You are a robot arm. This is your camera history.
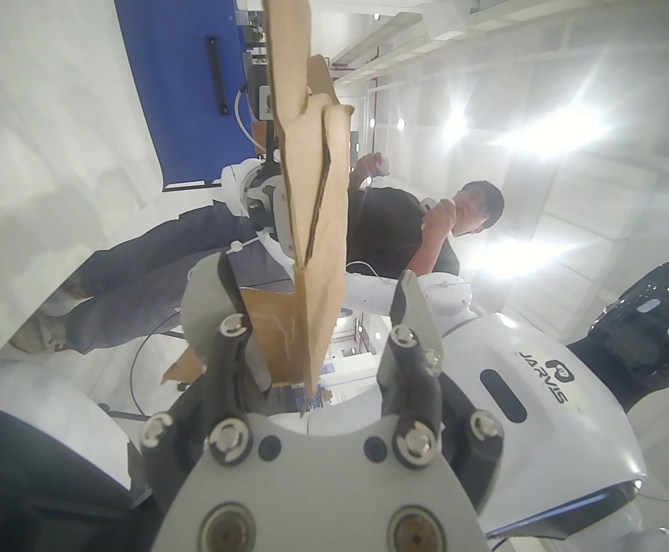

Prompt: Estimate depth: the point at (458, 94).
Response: roughly 4.66 m

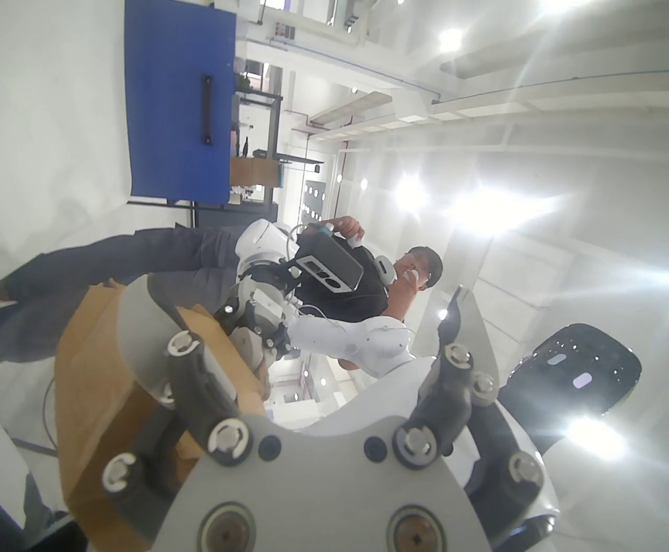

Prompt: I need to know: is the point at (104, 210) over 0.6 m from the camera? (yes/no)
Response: no

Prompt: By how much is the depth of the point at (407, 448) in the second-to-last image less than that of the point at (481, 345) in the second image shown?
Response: 0.03 m

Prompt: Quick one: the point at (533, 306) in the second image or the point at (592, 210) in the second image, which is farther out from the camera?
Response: the point at (533, 306) in the second image

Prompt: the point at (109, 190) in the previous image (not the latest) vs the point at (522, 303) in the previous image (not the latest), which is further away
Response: the point at (522, 303) in the previous image (not the latest)

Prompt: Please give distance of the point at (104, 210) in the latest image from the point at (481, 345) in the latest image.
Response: roughly 0.53 m

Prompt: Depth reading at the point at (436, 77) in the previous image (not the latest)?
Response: roughly 5.02 m

